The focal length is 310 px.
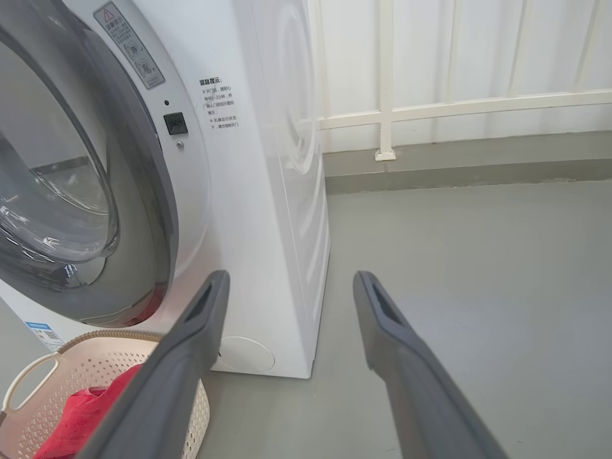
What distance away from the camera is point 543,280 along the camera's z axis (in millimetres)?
662

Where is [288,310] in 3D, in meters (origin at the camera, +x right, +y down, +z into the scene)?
(-0.024, 0.109, 0.421)

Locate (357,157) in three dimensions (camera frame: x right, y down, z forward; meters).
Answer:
(0.180, -0.257, 1.132)

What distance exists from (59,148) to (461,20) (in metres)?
1.059

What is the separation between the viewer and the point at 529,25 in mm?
889

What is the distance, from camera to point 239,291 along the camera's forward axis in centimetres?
41.4

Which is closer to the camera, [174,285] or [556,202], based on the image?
[174,285]

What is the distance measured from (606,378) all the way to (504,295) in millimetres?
197

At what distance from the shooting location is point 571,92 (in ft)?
3.129

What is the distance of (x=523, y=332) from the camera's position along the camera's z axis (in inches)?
22.33

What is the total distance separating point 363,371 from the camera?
53.7cm

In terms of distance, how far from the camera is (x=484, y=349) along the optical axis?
1.796 ft

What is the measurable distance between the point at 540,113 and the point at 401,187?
526 mm

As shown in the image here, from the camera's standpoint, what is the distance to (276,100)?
0.349 meters

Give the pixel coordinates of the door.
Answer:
[147, 210]

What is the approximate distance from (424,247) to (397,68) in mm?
582

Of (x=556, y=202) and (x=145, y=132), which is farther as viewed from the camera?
(x=556, y=202)

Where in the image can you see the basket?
(27,376)

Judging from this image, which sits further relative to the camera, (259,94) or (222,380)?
(222,380)

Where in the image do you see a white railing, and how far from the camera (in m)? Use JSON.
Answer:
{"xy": [447, 105], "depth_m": 0.973}
